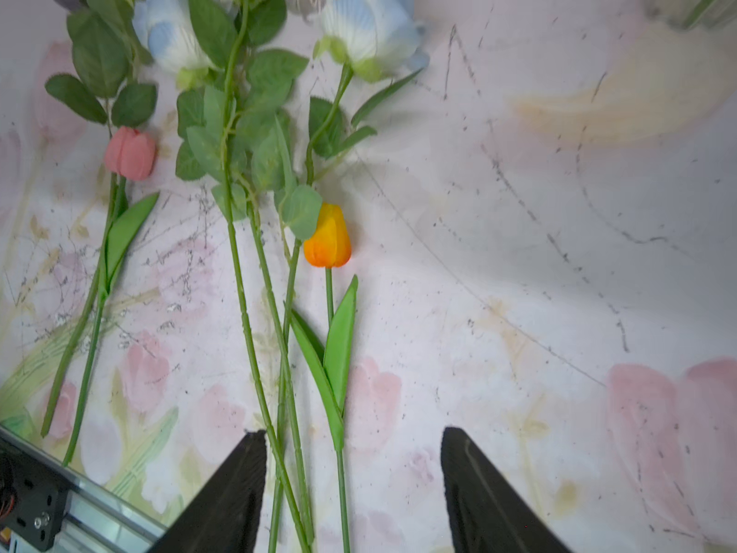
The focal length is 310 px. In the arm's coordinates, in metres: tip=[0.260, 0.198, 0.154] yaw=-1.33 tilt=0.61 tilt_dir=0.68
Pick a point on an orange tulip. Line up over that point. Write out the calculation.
Orange tulip: pixel (327, 238)
Where the gripper would land: (406, 359)
Error right in the image ≈ -0.051 m
Error up in the image ≈ 0.082 m
Image right, in the arm's axes = (cos(yaw), sin(yaw)) = (cos(-1.33), sin(-1.33)) = (0.238, -0.971)
Image up, in the arm's axes = (-sin(yaw), cos(yaw)) = (0.971, 0.238)
Move = error right * image right + error up * image up = -0.051 * (0.238, -0.971) + 0.082 * (0.971, 0.238) = (0.067, 0.069) m
Goal = tip + move = (0.260, 0.198) + (0.067, 0.069) = (0.327, 0.267) m
Distance to move = sqrt(0.067^2 + 0.069^2) = 0.096 m
Lined up before moving (within 0.02 m)? 0.096 >= 0.02, so no
